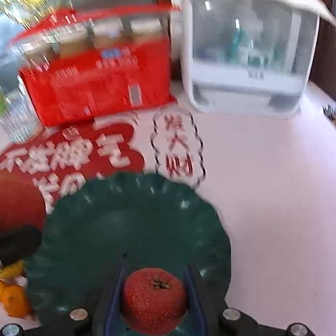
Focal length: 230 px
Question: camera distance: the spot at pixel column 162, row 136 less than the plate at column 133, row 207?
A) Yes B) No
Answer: B

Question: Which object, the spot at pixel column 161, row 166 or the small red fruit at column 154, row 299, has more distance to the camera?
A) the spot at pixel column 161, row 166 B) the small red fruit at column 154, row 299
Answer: A

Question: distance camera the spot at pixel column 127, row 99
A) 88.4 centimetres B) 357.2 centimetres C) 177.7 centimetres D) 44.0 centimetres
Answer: D

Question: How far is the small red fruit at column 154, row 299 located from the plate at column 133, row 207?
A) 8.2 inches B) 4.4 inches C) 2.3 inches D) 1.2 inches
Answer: A

